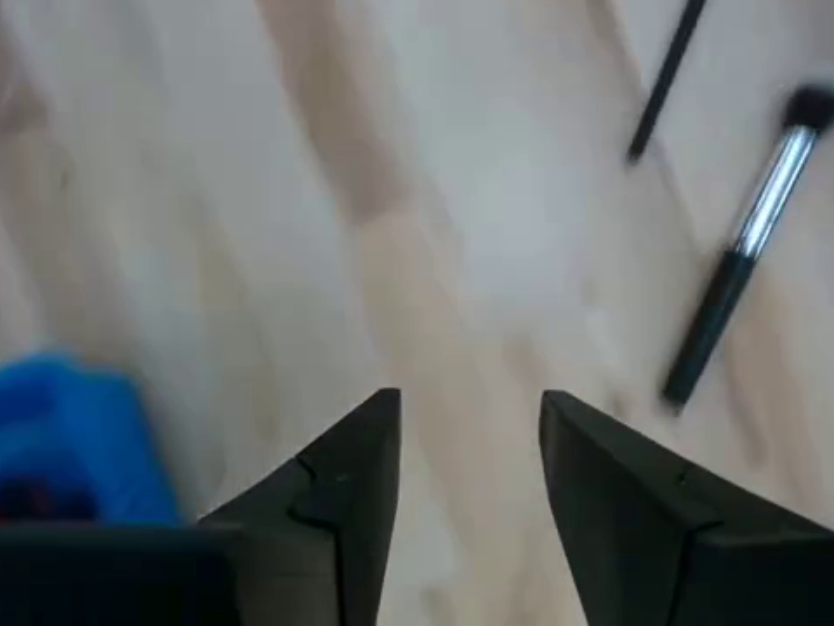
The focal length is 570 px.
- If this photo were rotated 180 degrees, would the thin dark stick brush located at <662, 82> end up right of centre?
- No
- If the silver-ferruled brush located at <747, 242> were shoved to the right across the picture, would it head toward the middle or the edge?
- The edge
